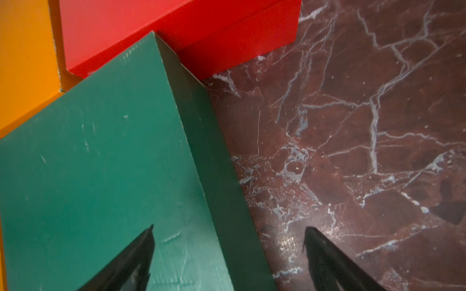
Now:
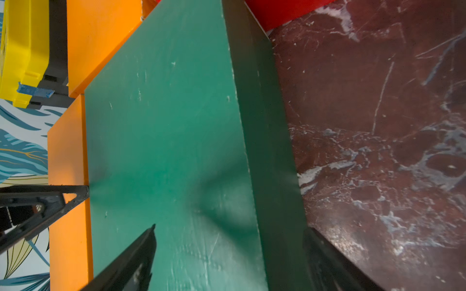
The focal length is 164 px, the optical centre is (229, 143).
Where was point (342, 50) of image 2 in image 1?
[232, 102]
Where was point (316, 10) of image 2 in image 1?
[213, 76]
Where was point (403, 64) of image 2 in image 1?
[264, 111]
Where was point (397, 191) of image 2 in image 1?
[278, 190]
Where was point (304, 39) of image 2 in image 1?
[208, 95]
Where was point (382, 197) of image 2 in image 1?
[271, 196]
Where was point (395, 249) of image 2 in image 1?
[284, 229]
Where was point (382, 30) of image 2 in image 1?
[251, 91]
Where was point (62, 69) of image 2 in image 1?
out of view
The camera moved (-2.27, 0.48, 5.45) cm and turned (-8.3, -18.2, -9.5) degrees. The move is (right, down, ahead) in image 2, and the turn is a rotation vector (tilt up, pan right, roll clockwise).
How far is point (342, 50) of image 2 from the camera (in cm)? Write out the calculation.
In image 1: (232, 102)
Lens distortion: small, but non-square pixels can throw off triangulation
Depth ≈ 16.5 cm
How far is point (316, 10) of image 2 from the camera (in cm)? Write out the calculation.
In image 1: (213, 76)
Lens distortion: small, but non-square pixels can throw off triangulation
Depth ≈ 17.8 cm
